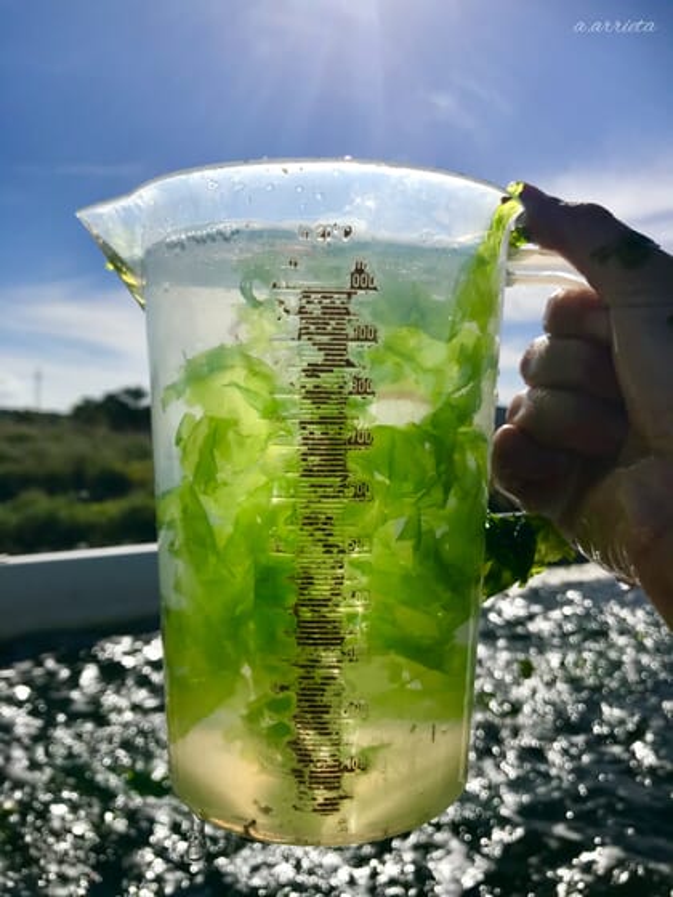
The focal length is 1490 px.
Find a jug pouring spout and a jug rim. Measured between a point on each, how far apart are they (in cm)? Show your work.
Jug pouring spout: at (119, 239), depth ≈ 43.1 cm
Jug rim: at (302, 162), depth ≈ 38.4 cm
Difference in the image plane ≈ 5.6 cm
Depth difference = 43.1 - 38.4 = 4.7 cm
Straight-line distance = √(difference in the image plane² + depth difference²) = √(5.6² + 4.7²) = 7.3 cm
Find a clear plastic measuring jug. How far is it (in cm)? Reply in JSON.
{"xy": [319, 482], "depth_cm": 39.4}
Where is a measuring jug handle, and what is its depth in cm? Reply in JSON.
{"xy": [540, 268], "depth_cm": 44.6}
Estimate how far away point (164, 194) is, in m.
0.404
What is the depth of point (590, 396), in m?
0.458
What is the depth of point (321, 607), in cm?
39.8
